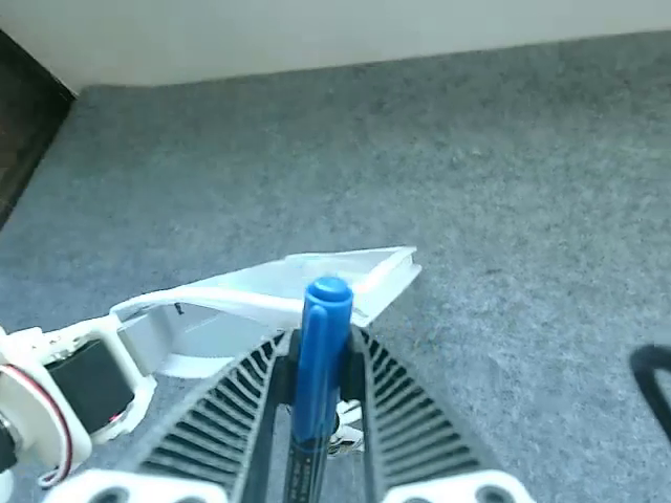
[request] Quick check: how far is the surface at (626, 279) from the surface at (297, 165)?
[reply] 323 millimeters
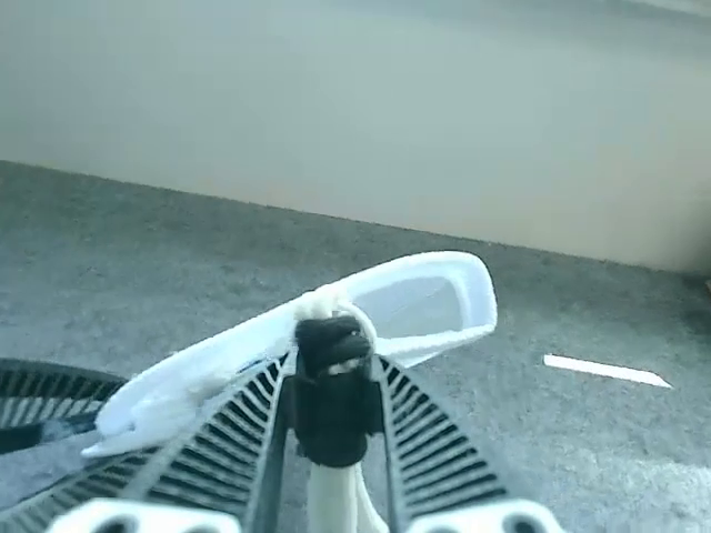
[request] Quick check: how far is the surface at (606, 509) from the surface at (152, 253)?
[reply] 411 millimeters
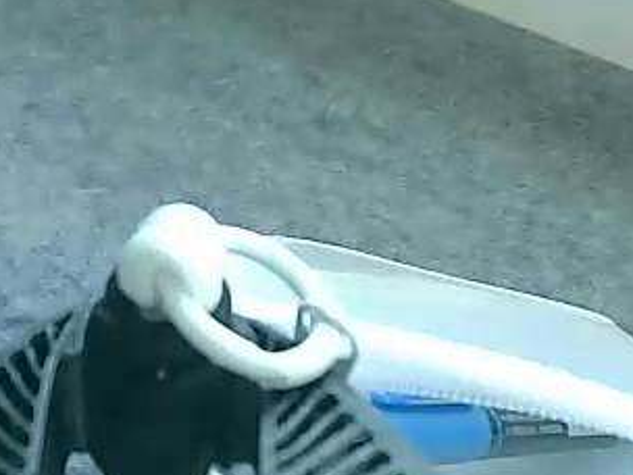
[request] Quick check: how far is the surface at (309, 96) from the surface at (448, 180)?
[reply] 76 millimeters
